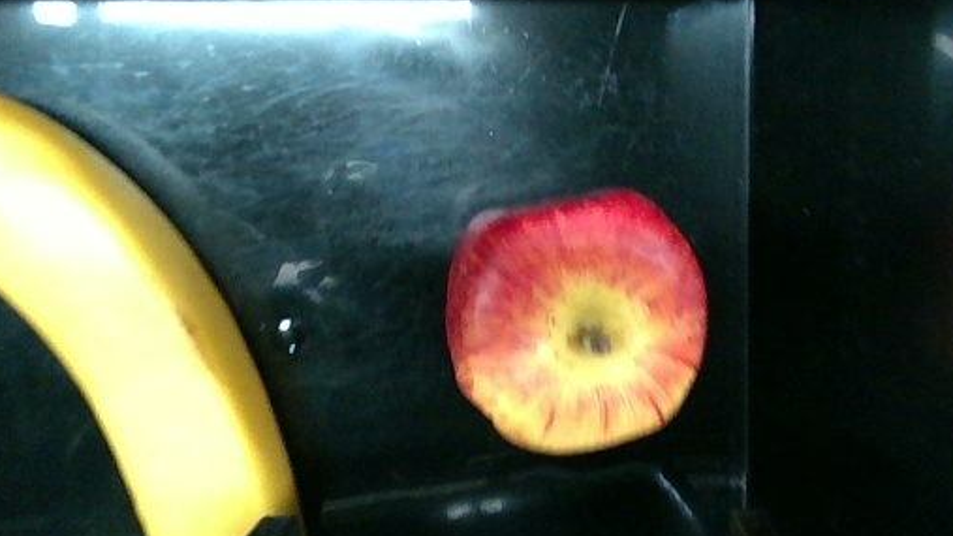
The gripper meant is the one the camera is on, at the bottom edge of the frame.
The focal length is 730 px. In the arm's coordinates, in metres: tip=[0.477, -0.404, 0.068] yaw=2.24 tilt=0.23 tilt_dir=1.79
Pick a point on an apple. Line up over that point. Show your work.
Apple: pixel (576, 322)
Spot straight below the gripper: (486, 405)
Error right in the picture ≈ 0.018 m
Error up in the picture ≈ 0.042 m
Picture right, in the arm's axes = (cos(yaw), sin(yaw)) = (cos(2.24), sin(2.24)) = (-0.620, 0.784)
Picture up, in the arm's axes = (-sin(yaw), cos(yaw)) = (-0.784, -0.620)
Move = error right × picture right + error up × picture up = 0.018 × (-0.620, 0.784) + 0.042 × (-0.784, -0.620) = (-0.044, -0.012) m
Target = tip + move = (0.477, -0.404) + (-0.044, -0.012) = (0.433, -0.416) m
Distance to move = √((-0.044)² + (-0.012)²) = 0.046 m
Lined up before the move (within 0.02 m)? 0.046 ≥ 0.02, so no
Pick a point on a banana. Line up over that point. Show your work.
Banana: pixel (126, 341)
Spot straight below the gripper: (486, 405)
Error right in the picture ≈ -0.089 m
Error up in the picture ≈ 0.040 m
Picture right, in the arm's axes = (cos(yaw), sin(yaw)) = (cos(2.24), sin(2.24)) = (-0.620, 0.784)
Picture up, in the arm's axes = (-sin(yaw), cos(yaw)) = (-0.784, -0.620)
Move = error right × picture right + error up × picture up = -0.089 × (-0.620, 0.784) + 0.040 × (-0.784, -0.620) = (0.024, -0.095) m
Target = tip + move = (0.477, -0.404) + (0.024, -0.095) = (0.501, -0.499) m
Distance to move = √(0.024² + (-0.095)²) = 0.098 m
Lined up before the move (within 0.02 m)? 0.098 ≥ 0.02, so no
